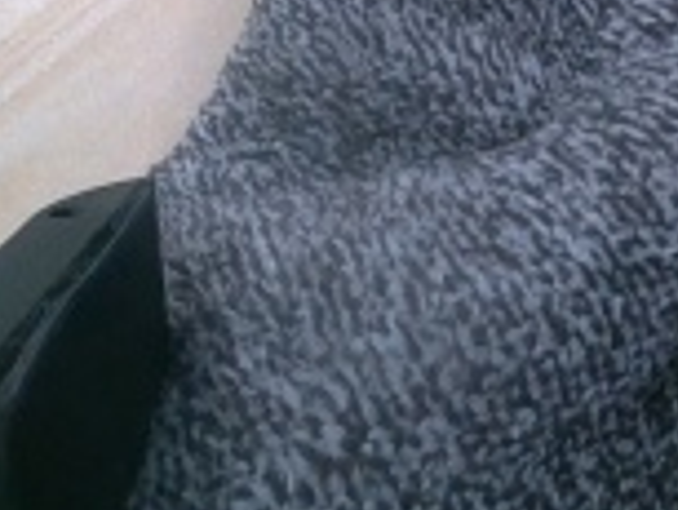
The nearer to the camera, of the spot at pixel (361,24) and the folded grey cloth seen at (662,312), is the folded grey cloth seen at (662,312).
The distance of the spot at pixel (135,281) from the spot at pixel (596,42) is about 55 mm.
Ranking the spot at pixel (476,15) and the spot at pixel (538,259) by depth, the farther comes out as the spot at pixel (476,15).
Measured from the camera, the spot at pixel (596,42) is 104 mm away.
